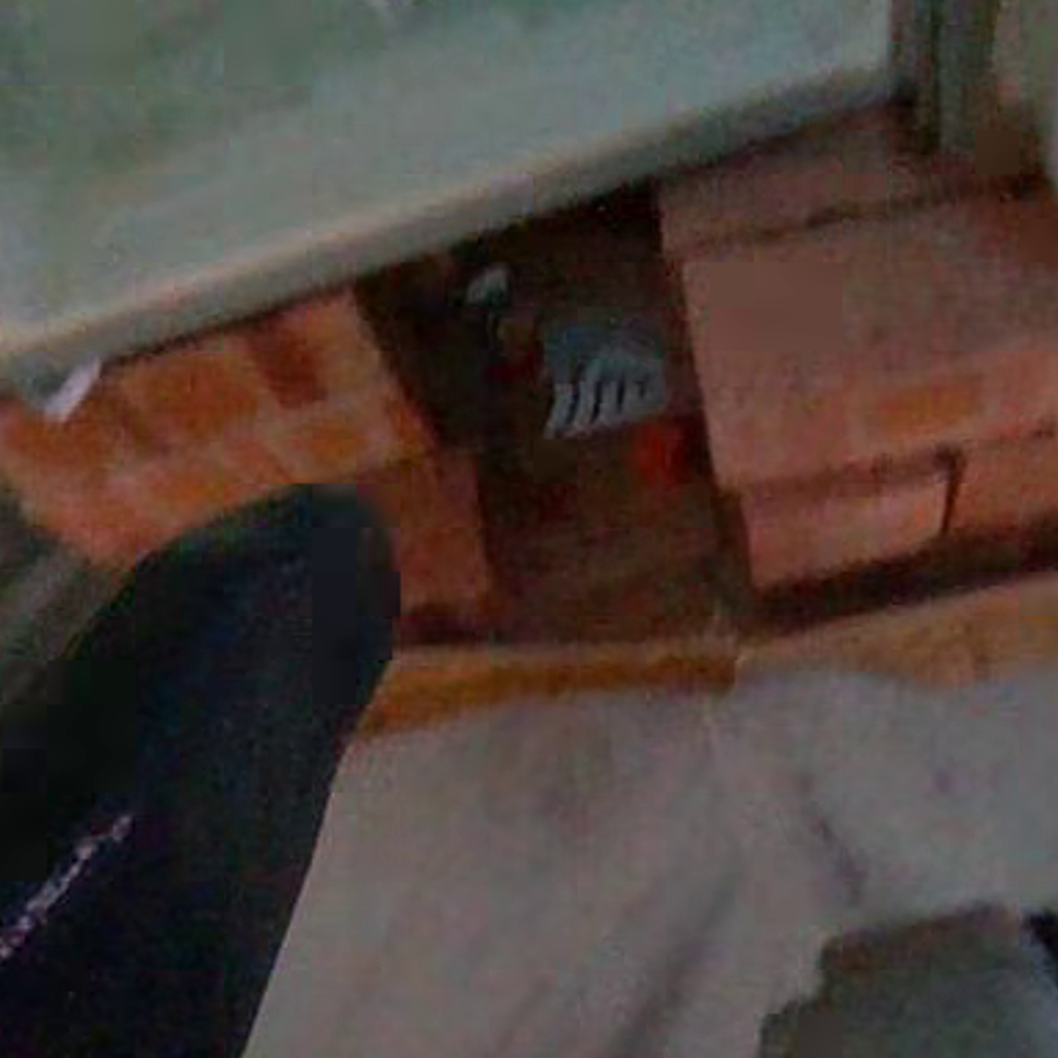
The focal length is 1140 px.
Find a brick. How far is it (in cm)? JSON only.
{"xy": [821, 526], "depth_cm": 50.3}
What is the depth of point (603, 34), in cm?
48.5
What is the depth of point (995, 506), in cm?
51.4
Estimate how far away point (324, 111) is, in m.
0.492
